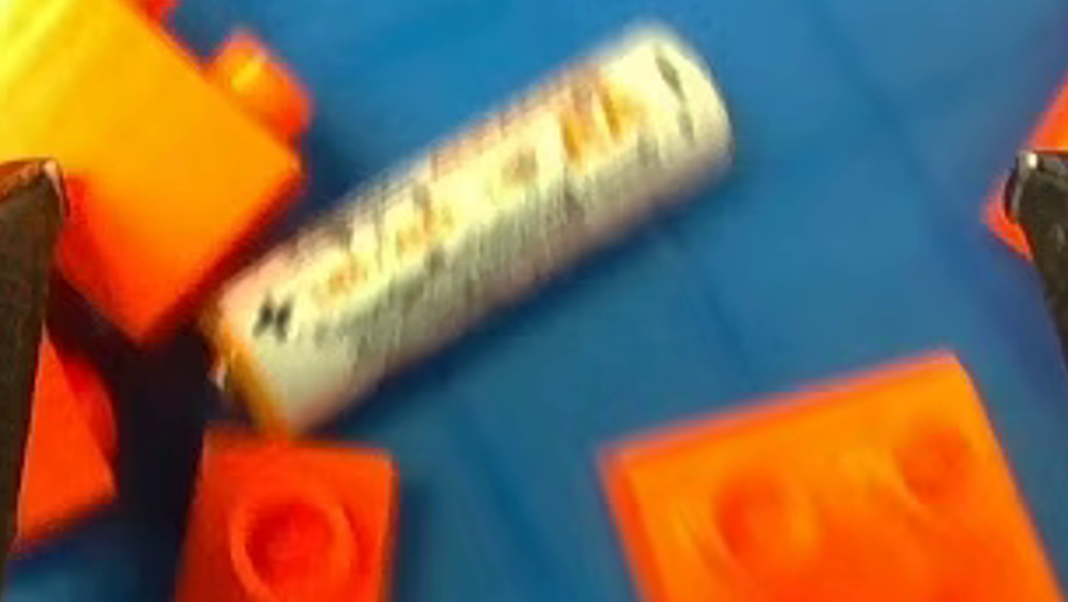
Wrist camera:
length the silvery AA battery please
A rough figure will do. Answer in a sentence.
Judging from the image, the silvery AA battery is about 0.05 m long.
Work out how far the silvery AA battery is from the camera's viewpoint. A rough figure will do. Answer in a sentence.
In this image, the depth of the silvery AA battery is roughly 0.11 m.
